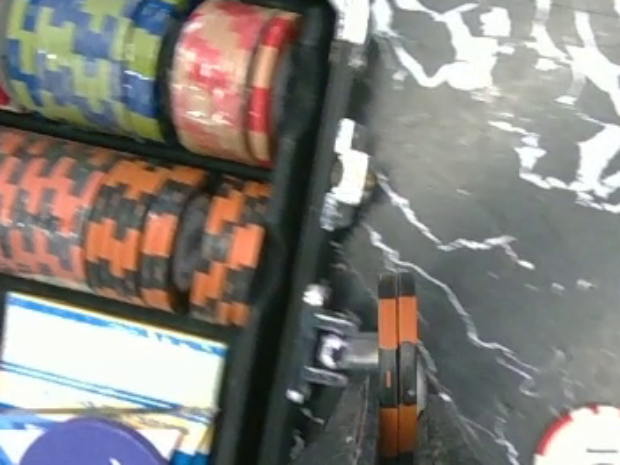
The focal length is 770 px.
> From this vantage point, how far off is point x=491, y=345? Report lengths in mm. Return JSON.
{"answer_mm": 225}
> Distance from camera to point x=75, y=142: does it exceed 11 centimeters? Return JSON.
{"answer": true}
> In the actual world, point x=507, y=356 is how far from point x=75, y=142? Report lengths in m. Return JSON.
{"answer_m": 0.136}
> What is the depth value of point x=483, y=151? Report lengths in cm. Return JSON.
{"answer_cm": 22.2}
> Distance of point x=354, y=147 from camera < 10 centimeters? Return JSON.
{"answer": false}
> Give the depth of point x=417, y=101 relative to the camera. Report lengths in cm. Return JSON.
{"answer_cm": 22.6}
